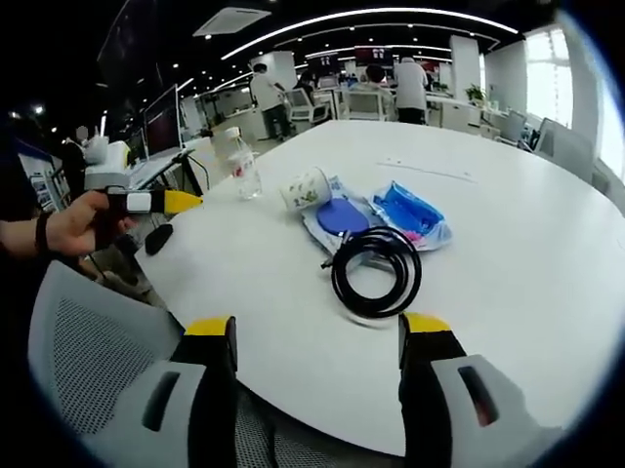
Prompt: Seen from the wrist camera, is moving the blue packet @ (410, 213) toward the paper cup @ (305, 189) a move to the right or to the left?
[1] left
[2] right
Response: 1

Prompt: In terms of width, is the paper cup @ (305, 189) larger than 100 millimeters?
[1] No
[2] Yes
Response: 1

